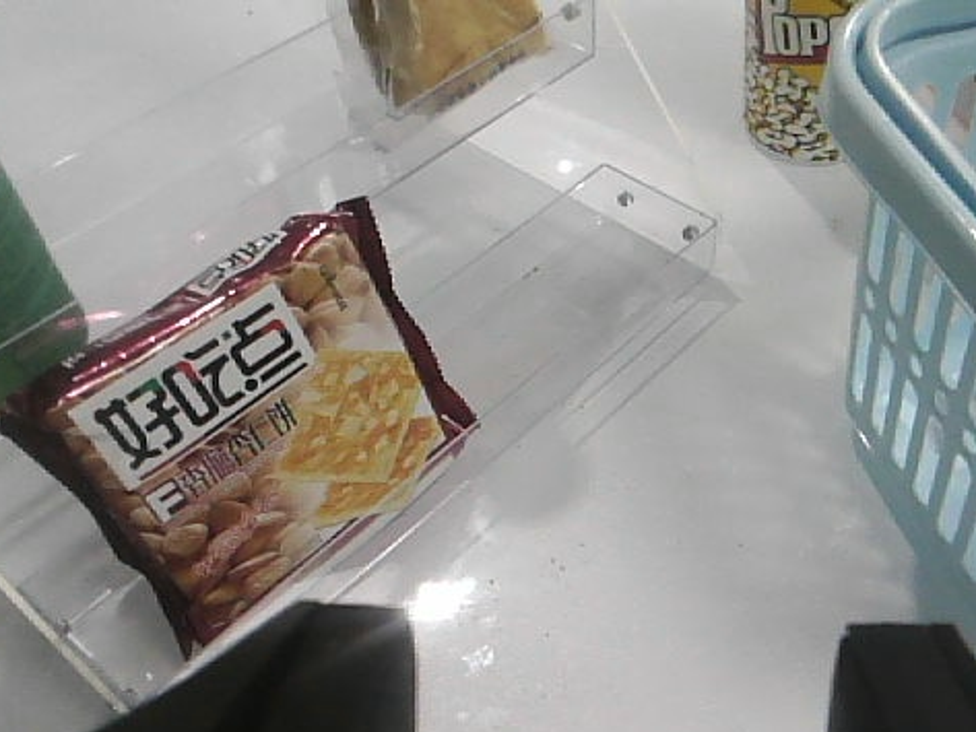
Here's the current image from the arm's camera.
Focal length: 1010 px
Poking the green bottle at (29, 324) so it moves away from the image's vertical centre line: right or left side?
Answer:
right
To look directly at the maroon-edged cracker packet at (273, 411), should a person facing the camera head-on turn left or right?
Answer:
right
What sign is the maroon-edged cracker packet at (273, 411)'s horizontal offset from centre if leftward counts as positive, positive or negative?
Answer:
positive
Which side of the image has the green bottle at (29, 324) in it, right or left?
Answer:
left
